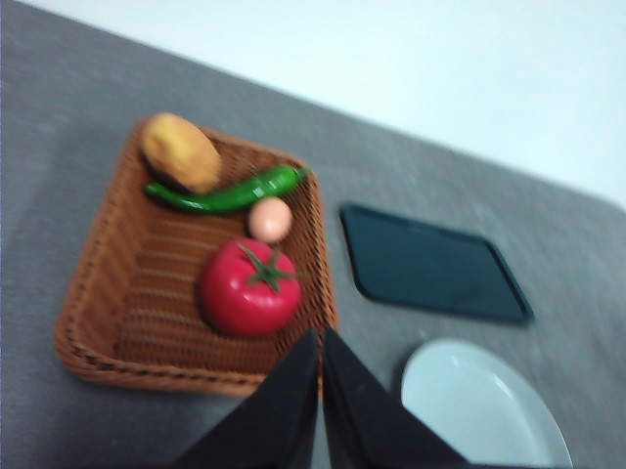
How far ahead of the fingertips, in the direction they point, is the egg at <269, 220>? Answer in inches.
12 in along the approach axis.
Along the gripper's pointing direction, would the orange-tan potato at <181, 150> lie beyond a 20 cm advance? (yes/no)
yes
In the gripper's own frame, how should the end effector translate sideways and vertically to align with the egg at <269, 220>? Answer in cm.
The in-plane displacement from the gripper axis to the egg at <269, 220> amounts to 5 cm left and 7 cm down.
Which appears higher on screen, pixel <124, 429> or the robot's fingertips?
In the frame, the robot's fingertips appear higher than pixel <124, 429>.
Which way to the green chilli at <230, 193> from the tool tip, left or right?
left
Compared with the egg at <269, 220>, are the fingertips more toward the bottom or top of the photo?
The fingertips are closer to the bottom edge than the egg at <269, 220>.
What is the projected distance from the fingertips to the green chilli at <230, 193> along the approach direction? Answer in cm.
Approx. 34 cm.
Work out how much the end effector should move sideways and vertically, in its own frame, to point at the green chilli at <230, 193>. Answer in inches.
Move the gripper 4 in left and 2 in down.
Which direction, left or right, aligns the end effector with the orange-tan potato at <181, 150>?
Pretty sure it's left.
